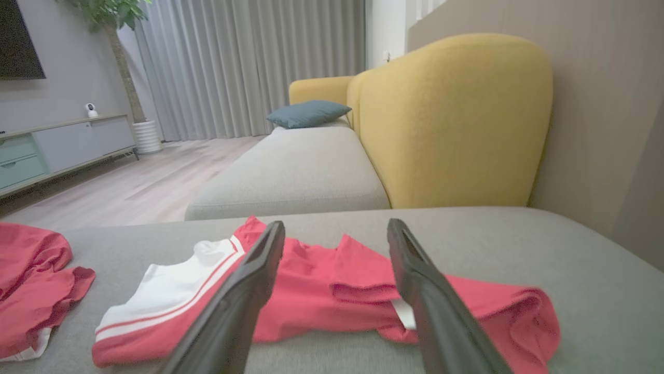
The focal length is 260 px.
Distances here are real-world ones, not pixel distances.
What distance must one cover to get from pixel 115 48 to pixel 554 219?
397.3 cm

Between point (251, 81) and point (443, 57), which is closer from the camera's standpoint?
point (443, 57)

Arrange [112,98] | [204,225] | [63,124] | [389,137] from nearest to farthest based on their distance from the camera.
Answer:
[204,225], [389,137], [63,124], [112,98]

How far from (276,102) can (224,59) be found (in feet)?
2.726

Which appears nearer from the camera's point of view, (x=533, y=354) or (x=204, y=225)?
(x=533, y=354)

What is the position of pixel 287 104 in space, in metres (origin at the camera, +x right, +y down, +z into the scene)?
(-0.632, -1.438, 3.569)

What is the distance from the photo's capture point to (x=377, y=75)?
1019 millimetres

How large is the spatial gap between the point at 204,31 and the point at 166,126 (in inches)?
55.28

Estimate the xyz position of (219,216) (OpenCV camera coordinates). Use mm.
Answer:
(-293, 23, 661)

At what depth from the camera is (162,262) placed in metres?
0.360

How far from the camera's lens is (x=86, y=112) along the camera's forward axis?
253.2 cm

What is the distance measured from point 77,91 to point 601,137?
376.7cm

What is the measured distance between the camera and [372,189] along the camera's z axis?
2.274 ft

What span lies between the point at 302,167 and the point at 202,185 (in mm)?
1368

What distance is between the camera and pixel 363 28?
10.517 feet

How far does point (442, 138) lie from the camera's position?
1.745 feet

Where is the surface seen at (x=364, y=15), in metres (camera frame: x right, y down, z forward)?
(0.405, -2.393, 3.136)

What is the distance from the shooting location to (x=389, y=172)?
711 mm

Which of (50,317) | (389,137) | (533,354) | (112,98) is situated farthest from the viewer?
(112,98)

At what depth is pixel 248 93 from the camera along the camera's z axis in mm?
3509

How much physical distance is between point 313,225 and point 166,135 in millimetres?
4218

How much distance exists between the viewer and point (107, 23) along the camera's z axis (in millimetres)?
2574
